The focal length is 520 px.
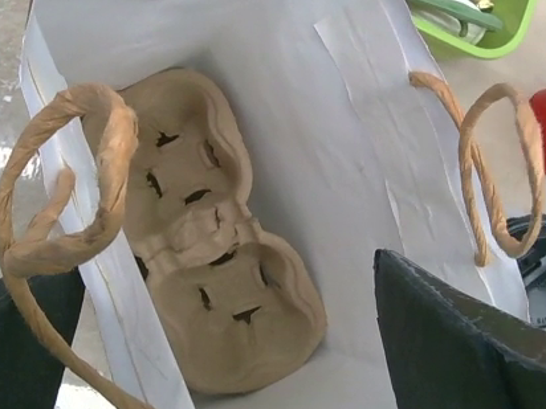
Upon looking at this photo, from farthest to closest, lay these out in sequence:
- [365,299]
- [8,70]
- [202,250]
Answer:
[8,70] > [202,250] > [365,299]

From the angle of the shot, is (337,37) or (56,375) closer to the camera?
(56,375)

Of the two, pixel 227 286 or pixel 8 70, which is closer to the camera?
pixel 227 286

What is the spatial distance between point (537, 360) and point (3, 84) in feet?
1.291

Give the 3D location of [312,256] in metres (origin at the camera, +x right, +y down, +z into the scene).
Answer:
(0.024, 0.031, 0.319)

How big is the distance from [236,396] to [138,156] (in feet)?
0.556

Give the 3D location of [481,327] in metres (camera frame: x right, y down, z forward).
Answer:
(0.036, 0.021, 0.091)

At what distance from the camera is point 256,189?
0.343m

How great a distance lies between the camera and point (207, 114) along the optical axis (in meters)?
0.317

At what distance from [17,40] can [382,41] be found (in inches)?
11.74

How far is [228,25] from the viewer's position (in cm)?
27.5

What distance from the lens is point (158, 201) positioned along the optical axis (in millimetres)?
341

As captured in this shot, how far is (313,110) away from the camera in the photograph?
262 mm

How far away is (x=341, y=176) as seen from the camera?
0.267 metres

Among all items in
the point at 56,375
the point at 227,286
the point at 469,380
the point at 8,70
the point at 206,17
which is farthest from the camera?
the point at 8,70

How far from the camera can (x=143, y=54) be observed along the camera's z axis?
28.7cm

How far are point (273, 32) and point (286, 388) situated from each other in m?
0.206

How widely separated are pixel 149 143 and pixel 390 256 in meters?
0.247

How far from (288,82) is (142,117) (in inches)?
4.66

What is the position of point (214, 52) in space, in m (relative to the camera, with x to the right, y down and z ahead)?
(-0.036, -0.092, 0.306)

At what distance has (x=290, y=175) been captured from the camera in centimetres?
30.5

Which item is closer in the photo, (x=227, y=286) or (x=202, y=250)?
(x=202, y=250)

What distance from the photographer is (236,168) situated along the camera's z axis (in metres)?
0.311
